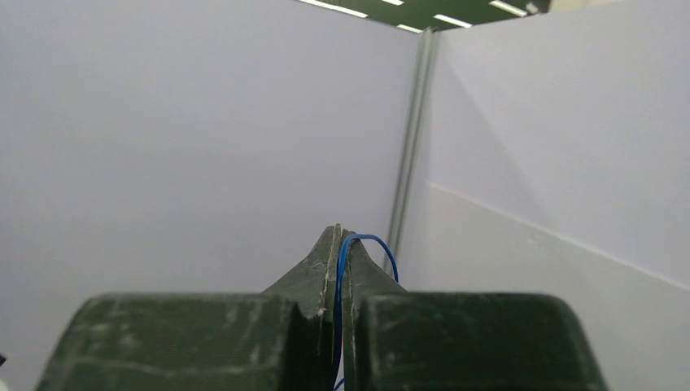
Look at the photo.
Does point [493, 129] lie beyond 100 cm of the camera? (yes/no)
no
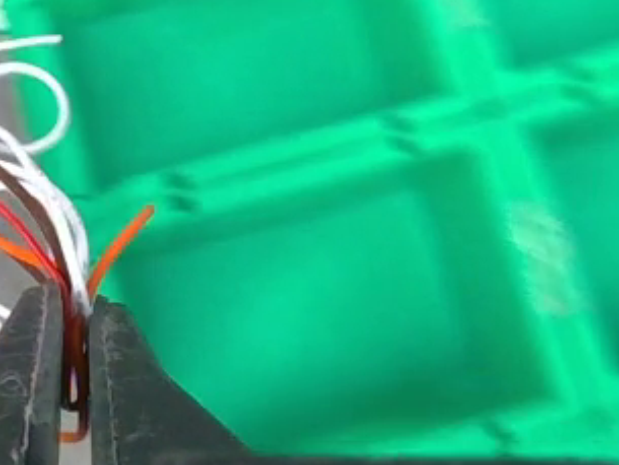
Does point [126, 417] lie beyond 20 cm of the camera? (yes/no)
no
